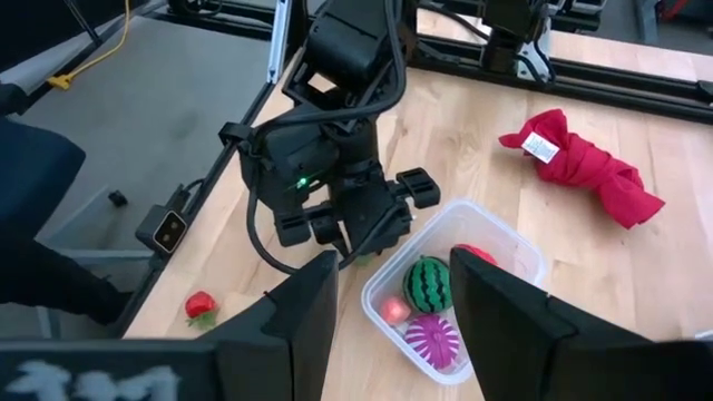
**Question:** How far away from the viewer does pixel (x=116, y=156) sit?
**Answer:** The camera is 162.0 centimetres from pixel (x=116, y=156).

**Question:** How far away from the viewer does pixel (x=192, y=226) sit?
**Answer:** The camera is 48.0 centimetres from pixel (x=192, y=226).

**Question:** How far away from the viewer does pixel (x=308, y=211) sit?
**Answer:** The camera is 38.3 centimetres from pixel (x=308, y=211).

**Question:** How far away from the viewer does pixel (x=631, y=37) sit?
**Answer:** The camera is 202.8 centimetres from pixel (x=631, y=37).

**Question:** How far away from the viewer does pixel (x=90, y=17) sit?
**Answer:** The camera is 203.0 centimetres from pixel (x=90, y=17).

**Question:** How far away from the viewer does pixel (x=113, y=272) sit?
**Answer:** The camera is 132.7 centimetres from pixel (x=113, y=272).

